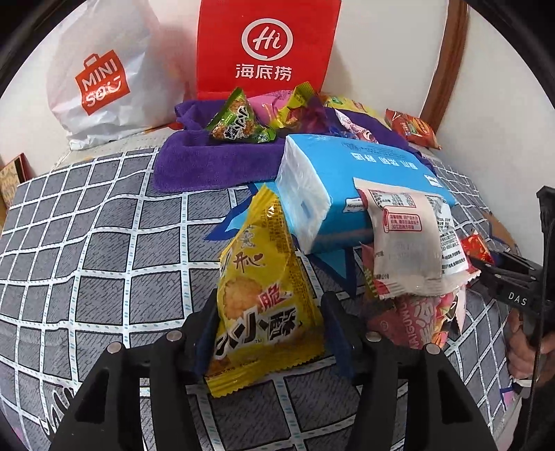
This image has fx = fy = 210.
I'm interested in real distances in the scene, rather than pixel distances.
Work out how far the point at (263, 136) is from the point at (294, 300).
Looks like 8.7 in.
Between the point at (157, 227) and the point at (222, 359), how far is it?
4.5 in or so.
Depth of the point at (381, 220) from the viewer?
3.7 in from the camera.
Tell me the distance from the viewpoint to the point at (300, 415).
About 3.1 in.
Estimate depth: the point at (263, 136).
It's 9.7 in away.
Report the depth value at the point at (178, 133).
7.1 in, roughly.
